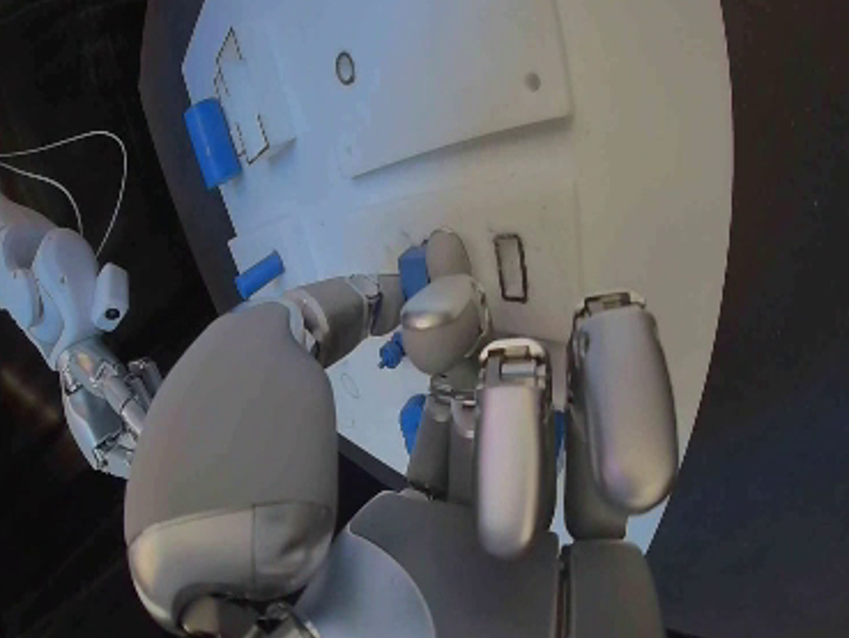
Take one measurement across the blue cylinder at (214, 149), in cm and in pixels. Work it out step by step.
Actual size ~ 5.8 cm
Edge pixels: (199, 102), (225, 181)
Size in the image = sqrt((225 - 199)**2 + (181 - 102)**2) = 83 px
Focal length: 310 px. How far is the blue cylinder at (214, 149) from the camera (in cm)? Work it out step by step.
Distance from the camera = focal length * actual size / size in the image = 310 * 5.8 / 83 = 21.7 cm
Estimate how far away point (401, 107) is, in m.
0.115
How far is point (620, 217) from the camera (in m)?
0.085
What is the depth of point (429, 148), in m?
0.115
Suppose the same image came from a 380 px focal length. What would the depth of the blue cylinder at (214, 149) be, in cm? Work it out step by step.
Distance from the camera = focal length * actual size / size in the image = 380 * 5.8 / 83 = 26.6 cm
